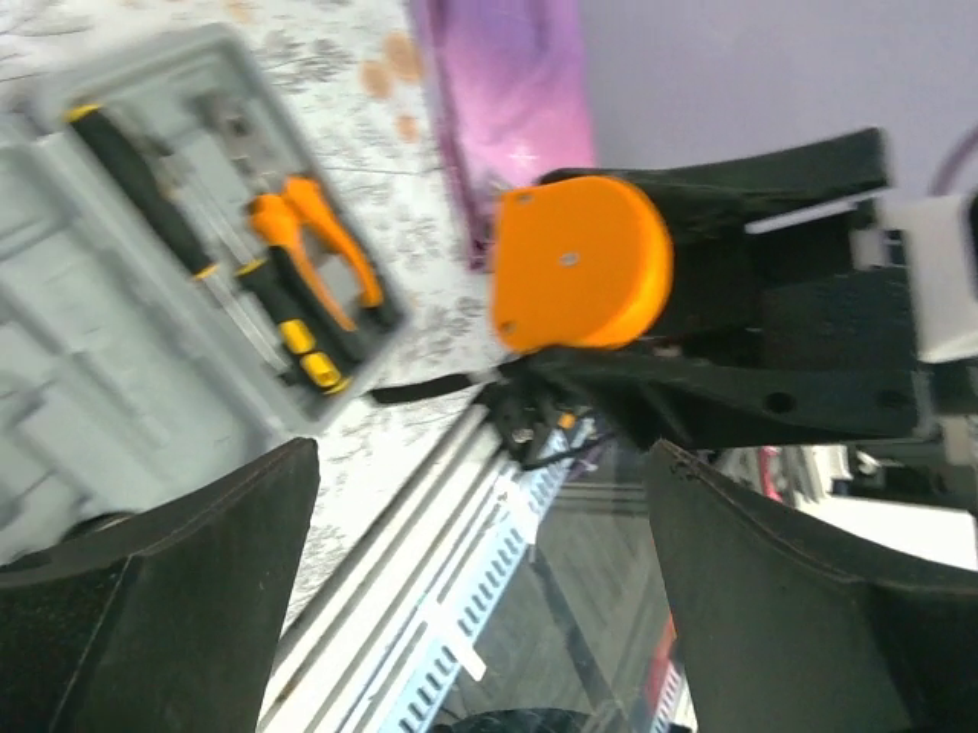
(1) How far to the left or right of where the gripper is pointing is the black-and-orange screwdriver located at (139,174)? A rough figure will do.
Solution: The lateral offset of the black-and-orange screwdriver located at (139,174) from the gripper fingertips is 15 cm left.
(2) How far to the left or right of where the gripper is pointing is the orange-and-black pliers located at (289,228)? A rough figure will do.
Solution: The lateral offset of the orange-and-black pliers located at (289,228) from the gripper fingertips is 11 cm left.
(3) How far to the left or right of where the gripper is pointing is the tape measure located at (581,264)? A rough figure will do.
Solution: The lateral offset of the tape measure located at (581,264) from the gripper fingertips is 3 cm right.
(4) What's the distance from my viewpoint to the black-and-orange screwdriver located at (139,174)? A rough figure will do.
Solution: The camera's distance to the black-and-orange screwdriver located at (139,174) comes out to 26 cm.
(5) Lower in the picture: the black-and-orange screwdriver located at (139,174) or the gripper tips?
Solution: The gripper tips are lower in the picture.
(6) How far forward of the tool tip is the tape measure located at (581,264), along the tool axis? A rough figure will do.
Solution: Ignoring sideways offset, the tape measure located at (581,264) is ahead of the fingertips along the tool axis by 7 cm.
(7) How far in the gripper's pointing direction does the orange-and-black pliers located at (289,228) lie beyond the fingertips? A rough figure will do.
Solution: The fingertips would draw level with the orange-and-black pliers located at (289,228) after a forward move of 19 cm.
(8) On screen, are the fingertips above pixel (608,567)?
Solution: Yes.
